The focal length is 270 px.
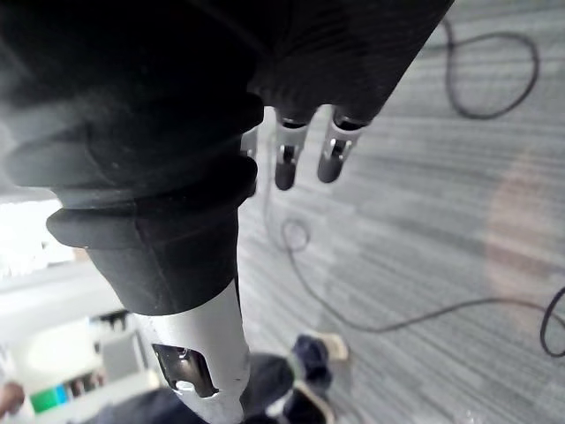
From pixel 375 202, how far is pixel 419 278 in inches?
8.75

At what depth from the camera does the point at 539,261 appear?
0.484m

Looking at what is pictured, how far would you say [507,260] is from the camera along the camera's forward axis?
523 millimetres

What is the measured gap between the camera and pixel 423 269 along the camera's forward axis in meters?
0.655

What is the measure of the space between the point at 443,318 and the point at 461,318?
0.038 metres

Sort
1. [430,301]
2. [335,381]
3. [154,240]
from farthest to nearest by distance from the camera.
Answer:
[335,381]
[430,301]
[154,240]

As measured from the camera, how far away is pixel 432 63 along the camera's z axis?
575mm

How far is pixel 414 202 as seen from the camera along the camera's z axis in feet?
2.142

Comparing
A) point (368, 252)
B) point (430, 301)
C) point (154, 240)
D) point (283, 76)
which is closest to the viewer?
point (154, 240)

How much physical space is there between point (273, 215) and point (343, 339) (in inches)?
20.98

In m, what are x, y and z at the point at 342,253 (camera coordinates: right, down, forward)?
(0.209, 0.098, 0.852)

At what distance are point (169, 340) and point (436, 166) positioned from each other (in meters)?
0.681

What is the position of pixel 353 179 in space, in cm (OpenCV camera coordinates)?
(22.6, -12.4, 78.4)

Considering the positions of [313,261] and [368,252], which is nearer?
[368,252]

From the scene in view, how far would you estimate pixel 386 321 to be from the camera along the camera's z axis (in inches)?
29.74

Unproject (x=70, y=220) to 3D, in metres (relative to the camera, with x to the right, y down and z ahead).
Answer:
(-0.039, 0.000, 0.050)

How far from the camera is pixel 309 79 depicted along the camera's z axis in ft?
0.259

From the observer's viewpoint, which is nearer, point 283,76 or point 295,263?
point 283,76

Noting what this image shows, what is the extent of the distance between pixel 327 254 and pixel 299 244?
139 millimetres

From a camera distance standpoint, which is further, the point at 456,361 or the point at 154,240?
the point at 456,361

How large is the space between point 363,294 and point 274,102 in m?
0.808

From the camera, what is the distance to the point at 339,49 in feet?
0.233

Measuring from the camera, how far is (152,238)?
0.171 feet
